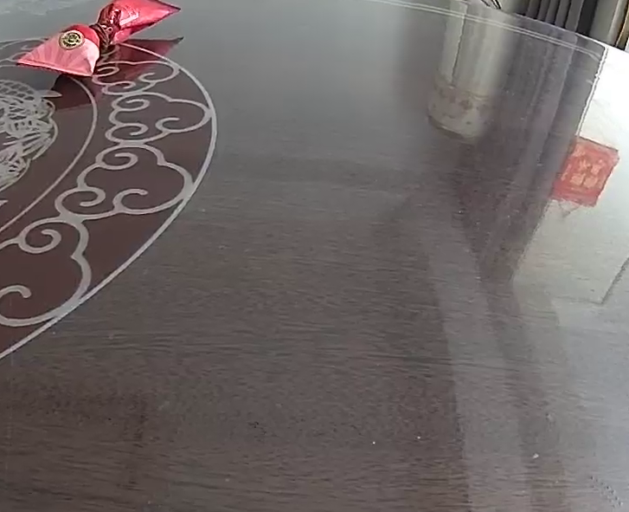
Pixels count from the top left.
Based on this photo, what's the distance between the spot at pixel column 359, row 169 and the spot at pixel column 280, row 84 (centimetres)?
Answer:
8.6 centimetres
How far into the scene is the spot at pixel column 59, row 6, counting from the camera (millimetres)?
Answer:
388 millimetres
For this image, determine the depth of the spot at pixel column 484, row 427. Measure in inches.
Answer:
5.3 inches
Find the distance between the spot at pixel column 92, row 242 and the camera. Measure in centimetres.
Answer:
16.9 centimetres
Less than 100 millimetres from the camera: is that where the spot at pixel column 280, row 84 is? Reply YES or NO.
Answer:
NO
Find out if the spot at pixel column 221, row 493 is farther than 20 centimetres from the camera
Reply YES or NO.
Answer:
NO
